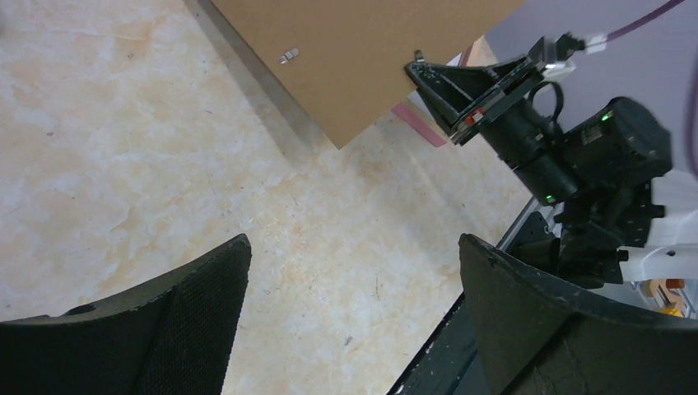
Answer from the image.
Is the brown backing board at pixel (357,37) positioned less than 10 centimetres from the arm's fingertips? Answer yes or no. no
